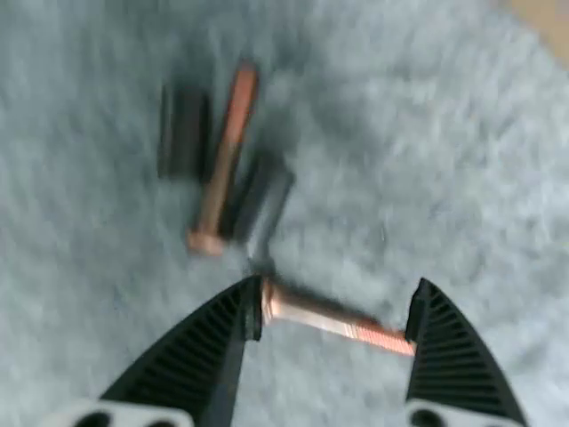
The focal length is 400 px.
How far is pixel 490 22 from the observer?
15.6cm

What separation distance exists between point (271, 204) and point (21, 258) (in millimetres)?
114

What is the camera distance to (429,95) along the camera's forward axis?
16.1cm

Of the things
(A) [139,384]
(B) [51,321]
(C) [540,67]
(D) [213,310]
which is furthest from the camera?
(B) [51,321]

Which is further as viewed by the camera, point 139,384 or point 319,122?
point 319,122

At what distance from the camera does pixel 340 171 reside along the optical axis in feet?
0.543

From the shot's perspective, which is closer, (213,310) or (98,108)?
(213,310)

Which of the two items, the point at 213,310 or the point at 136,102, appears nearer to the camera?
the point at 213,310

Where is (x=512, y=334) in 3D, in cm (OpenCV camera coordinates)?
(9.3, 5.2, 17.3)

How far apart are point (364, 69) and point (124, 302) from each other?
141 mm

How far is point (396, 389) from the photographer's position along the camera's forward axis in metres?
0.179

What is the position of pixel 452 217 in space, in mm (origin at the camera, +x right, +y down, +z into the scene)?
(66, 2, 167)

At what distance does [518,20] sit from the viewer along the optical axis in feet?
0.507

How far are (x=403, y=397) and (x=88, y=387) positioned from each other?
142mm

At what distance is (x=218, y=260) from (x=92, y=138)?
0.072 m

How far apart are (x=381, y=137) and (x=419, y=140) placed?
0.050 ft

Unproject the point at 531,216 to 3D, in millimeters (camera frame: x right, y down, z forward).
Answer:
(98, 1, 167)

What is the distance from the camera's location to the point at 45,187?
170 millimetres

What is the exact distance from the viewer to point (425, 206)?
167 millimetres

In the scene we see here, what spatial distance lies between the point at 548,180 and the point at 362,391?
12.0 cm

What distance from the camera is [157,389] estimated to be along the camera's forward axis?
81mm

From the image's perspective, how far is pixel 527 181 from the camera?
0.165 meters

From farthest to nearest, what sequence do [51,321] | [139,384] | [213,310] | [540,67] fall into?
[51,321] > [540,67] > [213,310] > [139,384]
